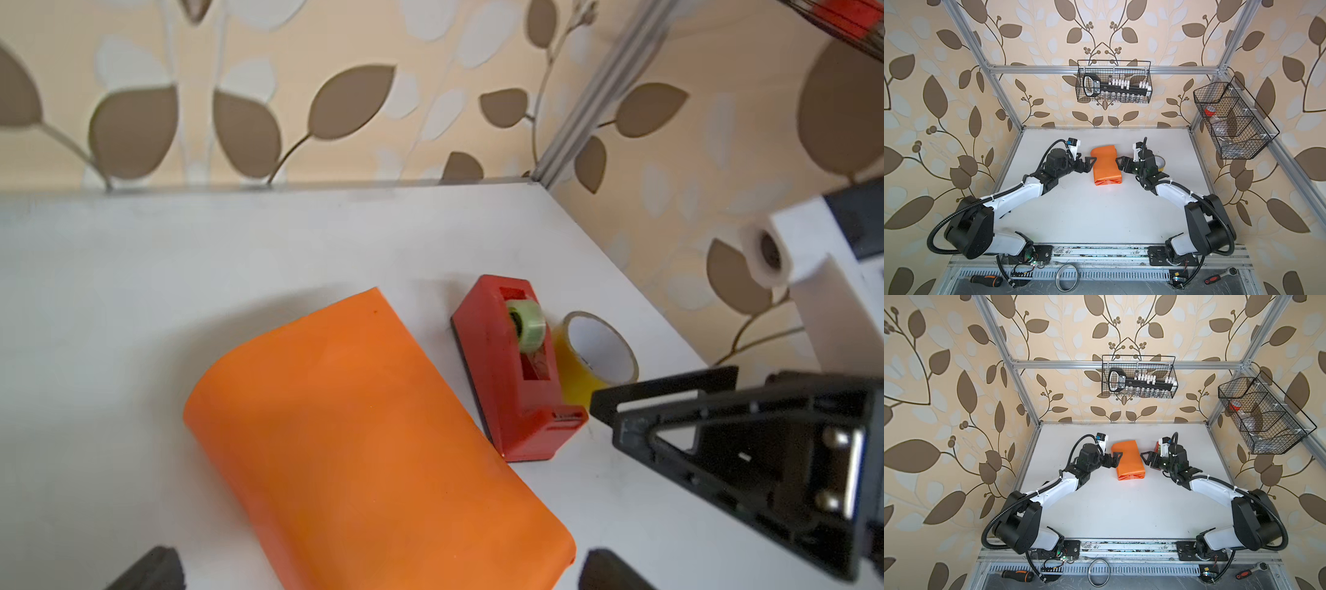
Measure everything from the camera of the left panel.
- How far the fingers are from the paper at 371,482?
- Close to 5.5 inches.
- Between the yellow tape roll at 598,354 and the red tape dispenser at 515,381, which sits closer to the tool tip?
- The red tape dispenser is closer.
